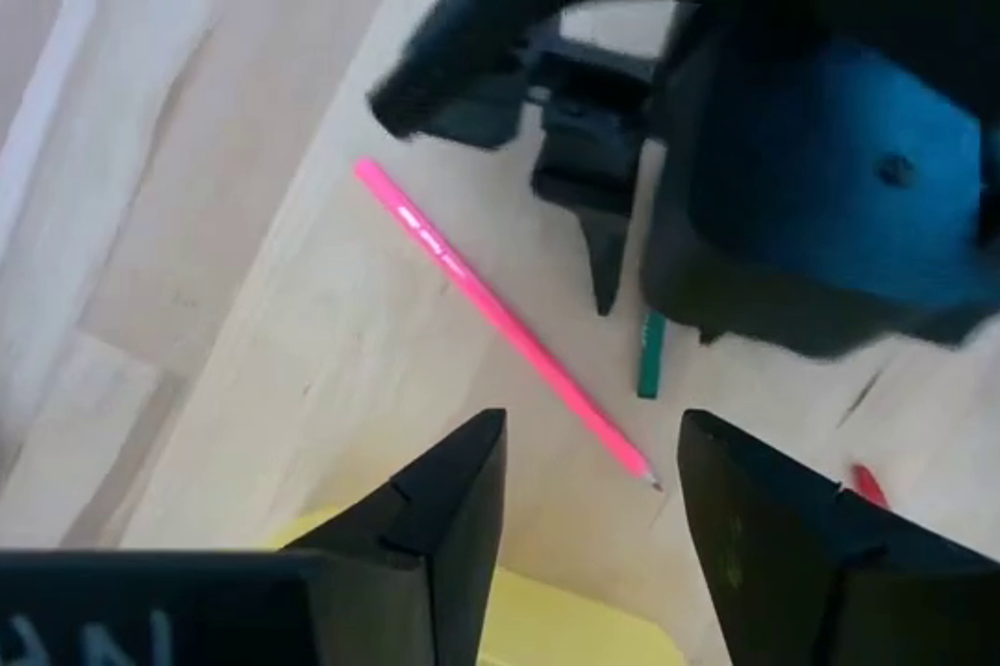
how far forward along the gripper's pointing direction is the pink pen at (384,191) relative to the finger tips
12.9 cm.

Give the horizontal offset in the image from the fingertips to the pink pen at (384,191).
That's 6.8 cm to the left.

camera image wise should i go up or down to be aiming at the pink pen at (384,191)
It has to go up to point at the pink pen at (384,191).

